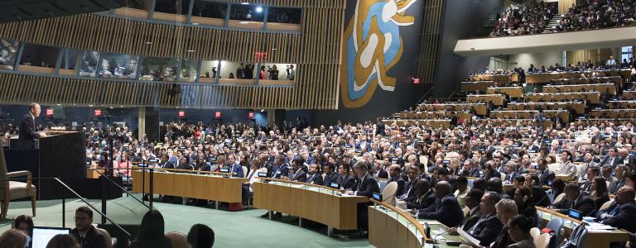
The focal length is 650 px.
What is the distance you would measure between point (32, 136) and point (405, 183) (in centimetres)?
546

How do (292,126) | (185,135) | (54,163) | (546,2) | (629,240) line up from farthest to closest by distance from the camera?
1. (546,2)
2. (292,126)
3. (185,135)
4. (54,163)
5. (629,240)

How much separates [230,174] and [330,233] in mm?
3839

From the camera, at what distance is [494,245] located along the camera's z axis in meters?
5.70

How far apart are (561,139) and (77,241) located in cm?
1884

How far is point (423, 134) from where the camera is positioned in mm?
22422

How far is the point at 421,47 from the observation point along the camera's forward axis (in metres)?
32.6

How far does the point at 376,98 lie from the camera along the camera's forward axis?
30109mm

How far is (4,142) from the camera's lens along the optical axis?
9.43 meters

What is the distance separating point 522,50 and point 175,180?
2382 cm

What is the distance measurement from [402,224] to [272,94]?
69.5ft

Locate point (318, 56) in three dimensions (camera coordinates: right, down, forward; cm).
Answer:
(2, -291, 2802)

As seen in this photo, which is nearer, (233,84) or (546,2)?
(233,84)

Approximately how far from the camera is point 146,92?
17.4ft

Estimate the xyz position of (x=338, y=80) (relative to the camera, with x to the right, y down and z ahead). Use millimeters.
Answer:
(895, -1917, 28625)

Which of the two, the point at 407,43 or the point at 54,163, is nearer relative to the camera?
the point at 54,163

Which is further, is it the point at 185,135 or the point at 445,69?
the point at 445,69

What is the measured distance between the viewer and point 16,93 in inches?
825

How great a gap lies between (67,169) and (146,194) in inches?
181

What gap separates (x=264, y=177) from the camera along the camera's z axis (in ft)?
42.6

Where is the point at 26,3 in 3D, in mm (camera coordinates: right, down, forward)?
(-1385, -573, 3090)

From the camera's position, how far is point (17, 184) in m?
7.55

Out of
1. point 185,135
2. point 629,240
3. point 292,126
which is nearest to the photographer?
point 629,240
